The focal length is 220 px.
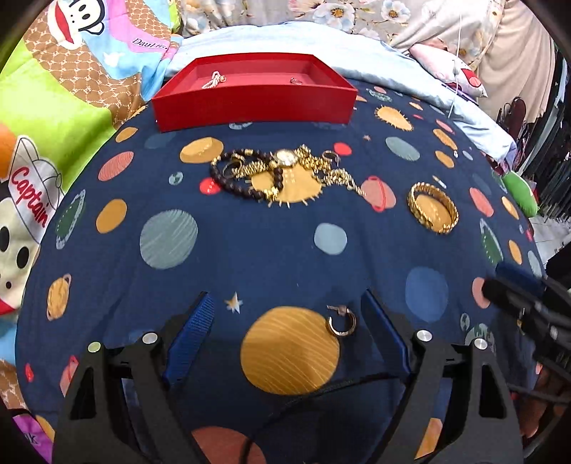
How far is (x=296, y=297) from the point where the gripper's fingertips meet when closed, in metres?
0.009

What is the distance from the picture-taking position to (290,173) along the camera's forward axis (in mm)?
186

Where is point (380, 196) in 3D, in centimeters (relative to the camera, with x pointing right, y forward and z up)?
(8.5, 18.1, 3.2)

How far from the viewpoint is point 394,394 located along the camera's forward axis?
0.301 feet

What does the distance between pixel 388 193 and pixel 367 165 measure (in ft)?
0.131

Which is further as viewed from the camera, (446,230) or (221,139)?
(221,139)

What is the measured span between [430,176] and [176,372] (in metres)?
0.278

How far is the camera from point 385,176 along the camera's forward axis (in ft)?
0.647

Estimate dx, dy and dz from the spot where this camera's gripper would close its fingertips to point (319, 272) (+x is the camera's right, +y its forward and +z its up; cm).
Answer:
(2.2, 0.6, 0.9)

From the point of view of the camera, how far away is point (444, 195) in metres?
0.184

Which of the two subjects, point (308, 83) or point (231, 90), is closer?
point (231, 90)

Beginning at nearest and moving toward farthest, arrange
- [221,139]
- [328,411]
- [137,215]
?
[328,411], [137,215], [221,139]

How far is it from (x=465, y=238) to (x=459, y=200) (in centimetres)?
5.8

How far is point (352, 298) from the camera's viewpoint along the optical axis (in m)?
0.128

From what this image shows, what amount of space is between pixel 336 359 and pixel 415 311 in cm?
6.4

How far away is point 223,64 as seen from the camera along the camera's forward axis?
1.081ft

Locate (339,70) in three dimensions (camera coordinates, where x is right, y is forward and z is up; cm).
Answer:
(11.6, 36.9, 34.7)

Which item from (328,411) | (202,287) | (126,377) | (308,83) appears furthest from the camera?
(308,83)

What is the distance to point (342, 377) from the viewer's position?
0.100 metres

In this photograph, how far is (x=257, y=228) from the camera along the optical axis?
152 mm

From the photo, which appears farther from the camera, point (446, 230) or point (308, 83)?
point (308, 83)

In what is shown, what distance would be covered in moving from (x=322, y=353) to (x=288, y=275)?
5.2 cm

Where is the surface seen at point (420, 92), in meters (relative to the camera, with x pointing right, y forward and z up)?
(0.338, 0.392, 0.350)

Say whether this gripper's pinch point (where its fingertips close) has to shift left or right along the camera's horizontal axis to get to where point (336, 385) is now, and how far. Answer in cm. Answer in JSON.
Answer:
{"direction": "right", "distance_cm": 2.8}

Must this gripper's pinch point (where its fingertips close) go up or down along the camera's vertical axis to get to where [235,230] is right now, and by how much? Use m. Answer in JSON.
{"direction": "up", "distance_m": 0.036}

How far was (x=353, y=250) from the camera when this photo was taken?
0.485 ft

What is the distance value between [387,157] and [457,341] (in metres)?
0.196
